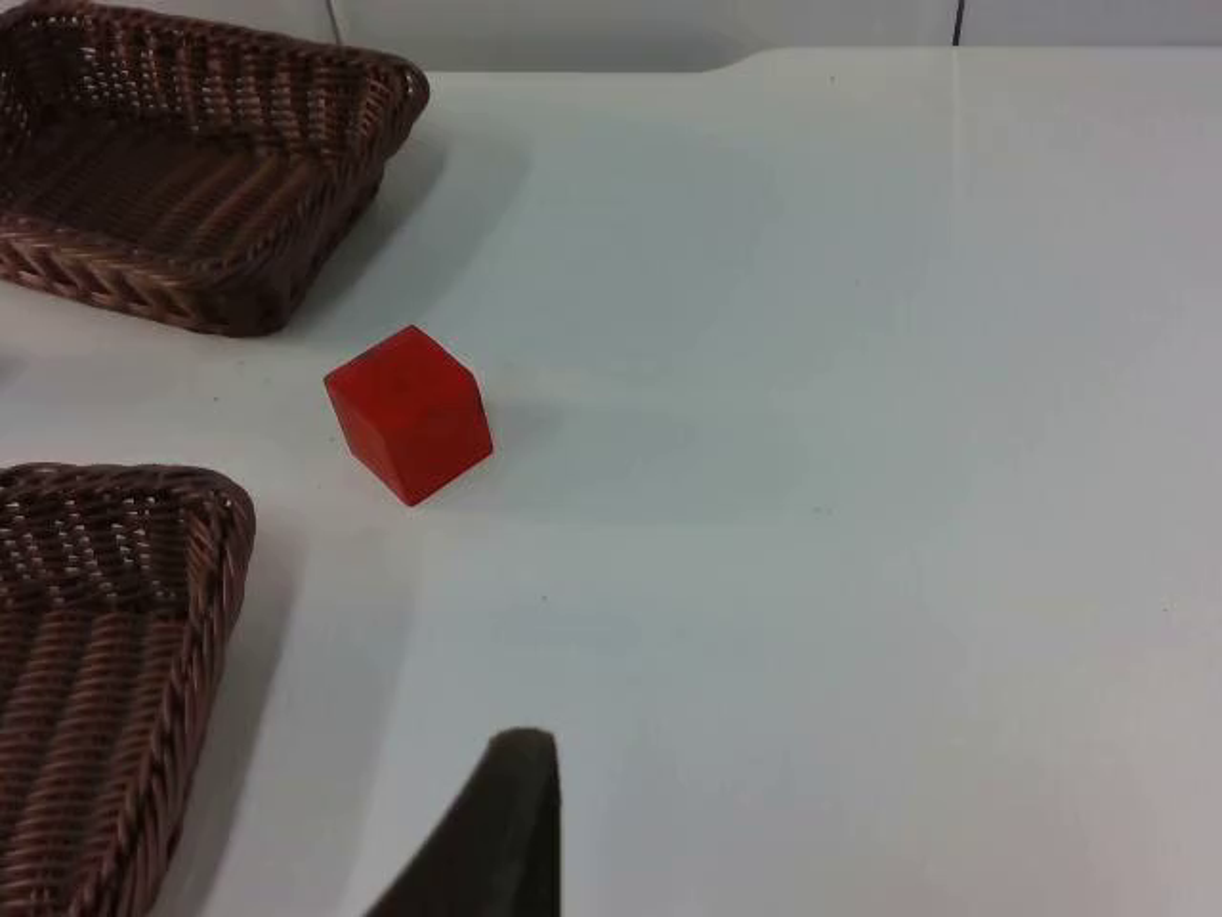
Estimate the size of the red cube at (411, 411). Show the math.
Physical size ≈ 6.7 cm
Edge pixels: (373, 347), (452, 480)
Apparent size = √((452 - 373)² + (480 - 347)²) = 155 px
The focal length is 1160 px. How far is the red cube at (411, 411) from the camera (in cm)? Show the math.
Depth = focal length × physical size / apparent size = 1160 × 6.7 / 155 = 50.1 cm
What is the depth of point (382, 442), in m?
0.482
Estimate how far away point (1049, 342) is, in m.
0.544
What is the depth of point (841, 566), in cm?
47.1
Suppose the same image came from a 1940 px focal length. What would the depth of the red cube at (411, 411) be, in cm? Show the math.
Depth = focal length × physical size / apparent size = 1940 × 6.7 / 155 = 83.9 cm
